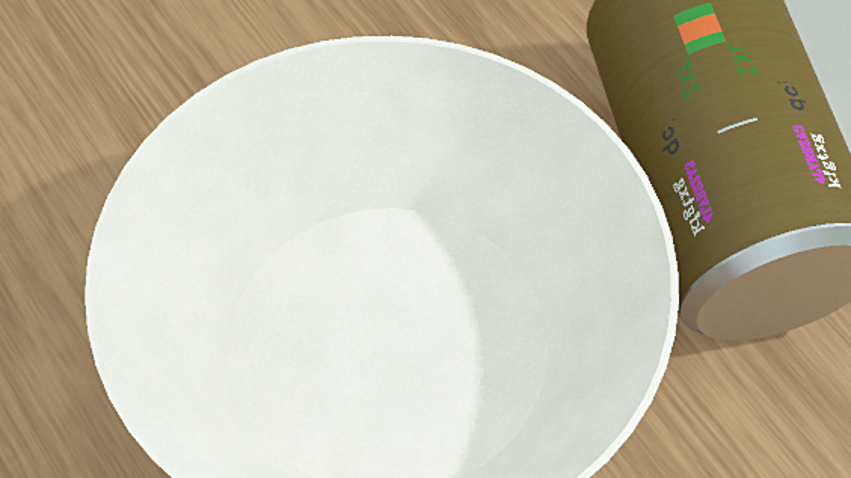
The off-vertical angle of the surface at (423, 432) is 90°.
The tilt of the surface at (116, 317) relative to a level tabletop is 60°.
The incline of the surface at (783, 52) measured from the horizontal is 24°.
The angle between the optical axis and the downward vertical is 31°.
